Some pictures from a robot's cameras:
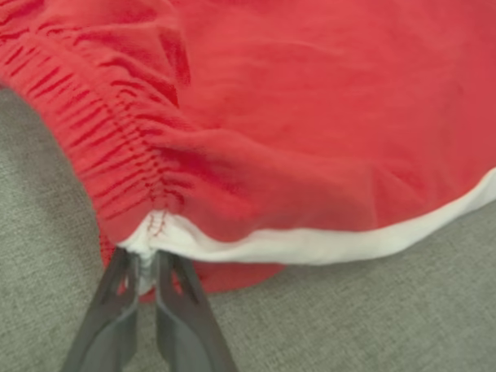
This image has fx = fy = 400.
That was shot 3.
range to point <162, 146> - 9.5 cm
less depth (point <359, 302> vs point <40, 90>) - Point <40, 90>
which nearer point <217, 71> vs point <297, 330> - Point <297, 330>
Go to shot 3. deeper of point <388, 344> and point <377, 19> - Point <377, 19>
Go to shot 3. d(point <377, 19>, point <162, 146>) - 17.3 cm
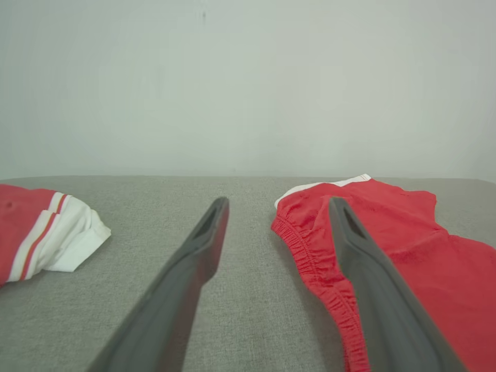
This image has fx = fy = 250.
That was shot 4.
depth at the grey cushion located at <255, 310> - 21.2 cm
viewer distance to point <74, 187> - 37.9 cm
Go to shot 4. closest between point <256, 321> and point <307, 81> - Point <256, 321>
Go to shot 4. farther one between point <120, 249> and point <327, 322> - Point <120, 249>
